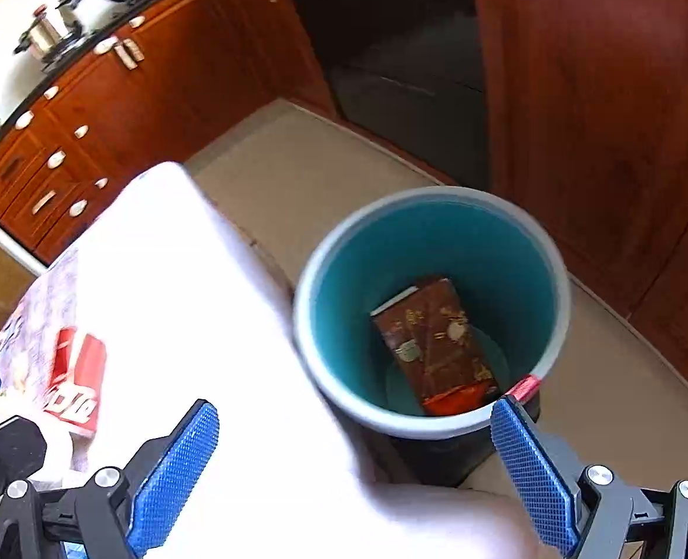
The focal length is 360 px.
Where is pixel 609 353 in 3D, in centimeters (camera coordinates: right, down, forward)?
(51.7, 13.5, 55.6)

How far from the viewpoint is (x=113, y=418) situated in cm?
25.1

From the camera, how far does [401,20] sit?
527mm

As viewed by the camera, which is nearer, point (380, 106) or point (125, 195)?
point (125, 195)

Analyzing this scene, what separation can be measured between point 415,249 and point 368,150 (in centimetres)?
79.2

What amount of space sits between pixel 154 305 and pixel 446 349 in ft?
1.080

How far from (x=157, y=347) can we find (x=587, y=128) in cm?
55.9

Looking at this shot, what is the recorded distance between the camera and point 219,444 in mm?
210

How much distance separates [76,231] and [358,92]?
4.071 feet

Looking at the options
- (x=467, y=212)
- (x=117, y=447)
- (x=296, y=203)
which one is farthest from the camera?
(x=296, y=203)

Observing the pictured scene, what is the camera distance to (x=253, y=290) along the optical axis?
336 millimetres

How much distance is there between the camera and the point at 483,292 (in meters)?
0.415

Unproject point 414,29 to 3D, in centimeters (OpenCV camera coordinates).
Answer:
(11.9, -44.6, 52.2)

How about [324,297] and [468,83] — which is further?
[468,83]

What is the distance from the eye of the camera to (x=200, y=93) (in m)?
1.215

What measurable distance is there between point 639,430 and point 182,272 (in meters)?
0.765

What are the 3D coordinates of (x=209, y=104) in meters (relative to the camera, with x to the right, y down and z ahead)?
(-0.542, -0.711, 1.266)

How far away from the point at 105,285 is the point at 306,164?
35.33 inches

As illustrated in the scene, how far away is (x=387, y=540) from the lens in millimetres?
190

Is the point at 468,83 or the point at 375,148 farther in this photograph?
the point at 375,148

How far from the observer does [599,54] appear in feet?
0.909

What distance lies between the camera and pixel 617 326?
0.572 m

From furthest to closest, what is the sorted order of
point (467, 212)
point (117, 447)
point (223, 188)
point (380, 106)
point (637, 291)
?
point (223, 188)
point (380, 106)
point (637, 291)
point (467, 212)
point (117, 447)
